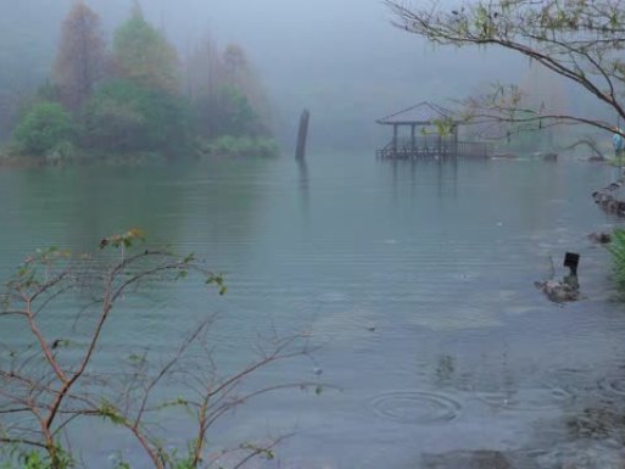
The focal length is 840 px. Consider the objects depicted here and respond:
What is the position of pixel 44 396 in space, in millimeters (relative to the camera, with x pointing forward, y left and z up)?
(5245, 1677, -1014)

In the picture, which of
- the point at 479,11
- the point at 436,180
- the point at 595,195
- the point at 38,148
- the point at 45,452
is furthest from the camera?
the point at 38,148

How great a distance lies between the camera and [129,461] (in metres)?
4.39

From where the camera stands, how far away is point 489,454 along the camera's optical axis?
14.3ft

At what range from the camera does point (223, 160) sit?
4575 cm

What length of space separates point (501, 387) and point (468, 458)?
1228 mm

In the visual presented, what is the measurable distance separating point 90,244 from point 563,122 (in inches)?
267

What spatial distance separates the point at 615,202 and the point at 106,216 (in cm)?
955

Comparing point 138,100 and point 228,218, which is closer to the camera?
point 228,218

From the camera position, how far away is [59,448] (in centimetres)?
272

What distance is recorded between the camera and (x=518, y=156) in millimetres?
45664

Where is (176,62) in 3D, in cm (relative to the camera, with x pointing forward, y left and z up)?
(5543, 902, 1136)

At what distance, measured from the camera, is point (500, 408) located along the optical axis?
5.06 metres

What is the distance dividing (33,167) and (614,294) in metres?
33.1

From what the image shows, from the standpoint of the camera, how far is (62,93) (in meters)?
50.4

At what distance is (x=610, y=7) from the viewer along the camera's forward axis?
318 inches

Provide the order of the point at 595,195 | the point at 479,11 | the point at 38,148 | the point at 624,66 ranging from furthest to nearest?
1. the point at 38,148
2. the point at 595,195
3. the point at 624,66
4. the point at 479,11

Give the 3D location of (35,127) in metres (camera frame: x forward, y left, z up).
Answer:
(41.30, 13.63, 5.28)

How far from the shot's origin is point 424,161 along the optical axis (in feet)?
135

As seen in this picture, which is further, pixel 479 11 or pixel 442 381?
pixel 479 11

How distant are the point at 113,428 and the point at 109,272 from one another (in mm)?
1572

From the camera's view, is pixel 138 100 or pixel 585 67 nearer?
pixel 585 67

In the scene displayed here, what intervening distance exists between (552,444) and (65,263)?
7312 millimetres
